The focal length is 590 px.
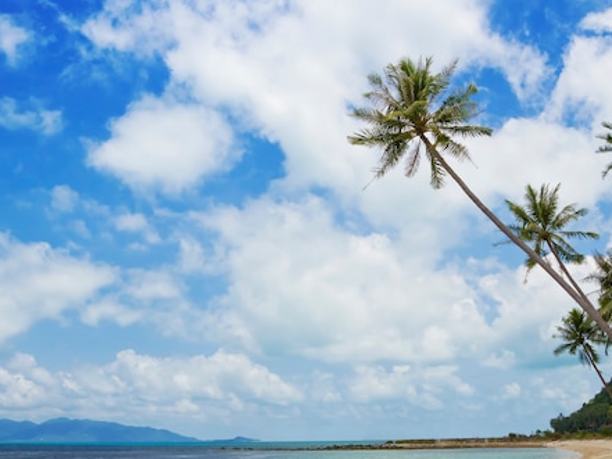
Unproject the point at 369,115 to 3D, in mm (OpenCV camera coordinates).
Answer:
(2321, -4134, 21311)

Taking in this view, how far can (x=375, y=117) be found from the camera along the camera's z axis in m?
21.2

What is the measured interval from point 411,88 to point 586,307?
960cm

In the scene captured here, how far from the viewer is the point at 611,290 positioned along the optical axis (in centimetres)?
2419

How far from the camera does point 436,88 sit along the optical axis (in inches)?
835

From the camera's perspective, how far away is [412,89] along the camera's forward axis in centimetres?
2103

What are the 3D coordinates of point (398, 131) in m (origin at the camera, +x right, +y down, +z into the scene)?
(3.37, -3.57, 21.21)

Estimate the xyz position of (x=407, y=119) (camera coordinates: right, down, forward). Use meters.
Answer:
(3.62, -3.92, 20.97)

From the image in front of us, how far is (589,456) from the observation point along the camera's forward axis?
1821 inches

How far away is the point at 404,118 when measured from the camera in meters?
20.9

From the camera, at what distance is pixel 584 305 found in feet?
64.0

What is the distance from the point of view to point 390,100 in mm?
21284

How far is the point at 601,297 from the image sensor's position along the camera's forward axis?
96.9 ft
